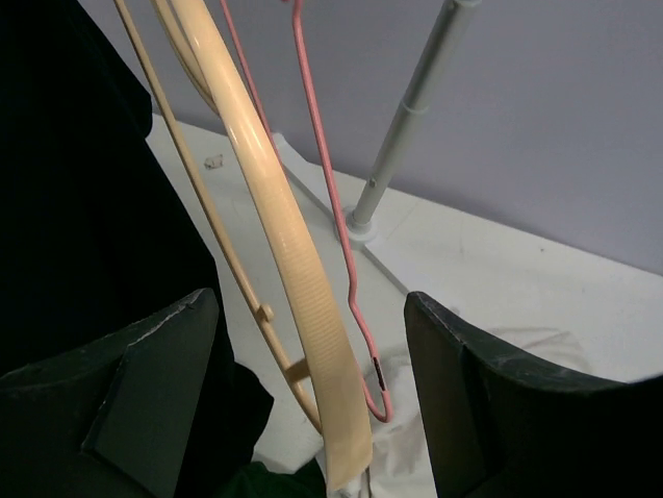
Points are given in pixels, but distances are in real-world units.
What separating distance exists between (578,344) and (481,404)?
59.1cm

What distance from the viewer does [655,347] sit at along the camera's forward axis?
1.926ft

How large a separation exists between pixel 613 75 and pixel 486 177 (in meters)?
0.191

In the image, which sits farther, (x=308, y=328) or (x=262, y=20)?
(x=262, y=20)

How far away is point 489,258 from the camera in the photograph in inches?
23.71

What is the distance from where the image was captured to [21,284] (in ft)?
0.664

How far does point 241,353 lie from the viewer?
1.596 feet

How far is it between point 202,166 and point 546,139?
17.81 inches

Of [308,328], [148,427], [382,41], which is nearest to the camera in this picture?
[148,427]

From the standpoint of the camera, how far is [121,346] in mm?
90

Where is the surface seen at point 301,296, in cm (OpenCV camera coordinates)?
(-0.9, 1.3, 11.6)

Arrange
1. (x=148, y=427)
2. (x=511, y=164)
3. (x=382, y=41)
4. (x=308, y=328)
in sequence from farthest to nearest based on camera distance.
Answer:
(x=511, y=164) → (x=382, y=41) → (x=308, y=328) → (x=148, y=427)

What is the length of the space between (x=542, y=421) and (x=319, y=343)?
70 millimetres

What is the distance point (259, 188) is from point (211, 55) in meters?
0.042

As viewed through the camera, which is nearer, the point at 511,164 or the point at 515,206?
the point at 511,164

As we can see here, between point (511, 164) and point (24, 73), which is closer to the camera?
point (24, 73)

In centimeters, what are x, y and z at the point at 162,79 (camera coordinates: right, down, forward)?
(-23.6, -23.6, 56.5)

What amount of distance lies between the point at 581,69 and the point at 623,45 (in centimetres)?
3.7

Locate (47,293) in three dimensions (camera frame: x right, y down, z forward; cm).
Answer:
(-15.7, 2.4, 22.0)

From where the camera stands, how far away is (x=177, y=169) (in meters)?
0.573

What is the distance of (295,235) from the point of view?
116 millimetres

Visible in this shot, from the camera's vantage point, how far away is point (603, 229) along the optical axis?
1.947ft

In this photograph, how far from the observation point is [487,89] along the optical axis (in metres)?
0.452
